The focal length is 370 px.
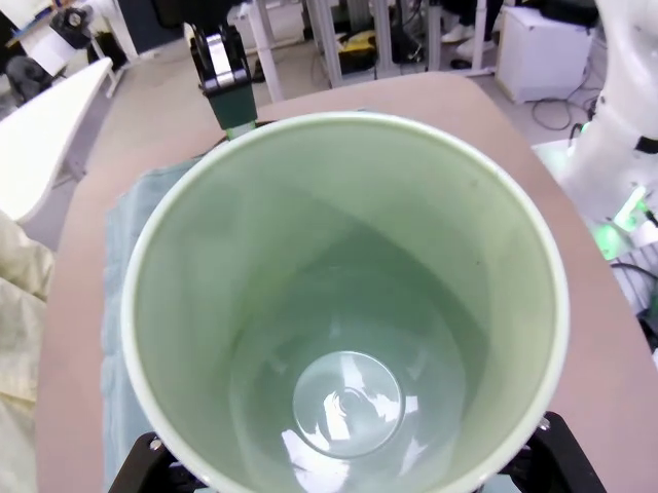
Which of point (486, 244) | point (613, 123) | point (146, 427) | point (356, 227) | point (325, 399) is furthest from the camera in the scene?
point (613, 123)

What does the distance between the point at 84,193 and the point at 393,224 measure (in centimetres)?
49.1

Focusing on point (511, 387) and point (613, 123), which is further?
point (613, 123)

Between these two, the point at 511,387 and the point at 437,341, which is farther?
the point at 437,341

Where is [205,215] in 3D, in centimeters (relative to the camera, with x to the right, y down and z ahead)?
(-3.6, -1.1, 10.5)

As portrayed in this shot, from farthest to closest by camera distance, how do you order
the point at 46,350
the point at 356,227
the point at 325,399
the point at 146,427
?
the point at 46,350 → the point at 146,427 → the point at 325,399 → the point at 356,227

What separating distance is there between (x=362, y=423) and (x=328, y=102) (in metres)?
0.415

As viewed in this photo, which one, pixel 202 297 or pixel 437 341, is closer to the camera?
pixel 202 297

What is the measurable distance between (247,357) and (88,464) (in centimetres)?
25.7

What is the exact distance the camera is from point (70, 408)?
276 mm

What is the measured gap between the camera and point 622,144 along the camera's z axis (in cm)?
36.2

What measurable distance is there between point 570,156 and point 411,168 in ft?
1.828

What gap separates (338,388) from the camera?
16.6 centimetres

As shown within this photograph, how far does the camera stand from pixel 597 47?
210.7 cm

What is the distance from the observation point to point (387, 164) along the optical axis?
0.111 m

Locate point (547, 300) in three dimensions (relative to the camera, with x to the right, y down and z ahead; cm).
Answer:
(5.2, 1.2, 7.8)

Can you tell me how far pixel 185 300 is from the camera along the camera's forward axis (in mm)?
104

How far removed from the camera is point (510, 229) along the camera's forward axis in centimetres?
9.2

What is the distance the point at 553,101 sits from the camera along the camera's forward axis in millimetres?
1747

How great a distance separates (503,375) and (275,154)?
9.3 centimetres

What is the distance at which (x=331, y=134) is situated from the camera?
0.106 metres

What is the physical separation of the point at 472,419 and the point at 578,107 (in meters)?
2.305

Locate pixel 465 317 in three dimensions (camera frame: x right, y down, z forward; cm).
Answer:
(4.8, 2.3, 12.3)
